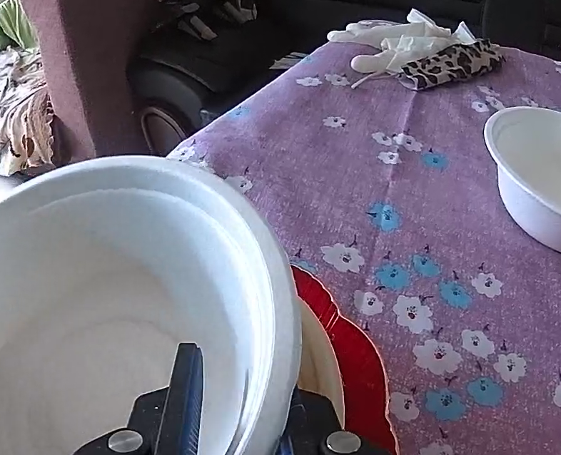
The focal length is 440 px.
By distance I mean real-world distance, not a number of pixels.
[INFO] d(the point at <19, 16>, the point at <148, 102>): 1336 millimeters
[INFO] the point at <158, 321> → the point at <519, 276> length: 223 millimeters
[INFO] measured depth of the point at <158, 321>: 158 millimeters
[INFO] the point at <148, 102> distance from lens: 1286 millimeters
[INFO] distance the point at <462, 145> to the point at <268, 61>: 1107 millimeters
[INFO] far object the point at <268, 61> vs the point at <462, 145>: The point at <268, 61>
[INFO] camera range to the point at <519, 276>: 254 millimeters
[INFO] deeper object, the point at <384, 115> vs the point at <19, 16>: The point at <19, 16>
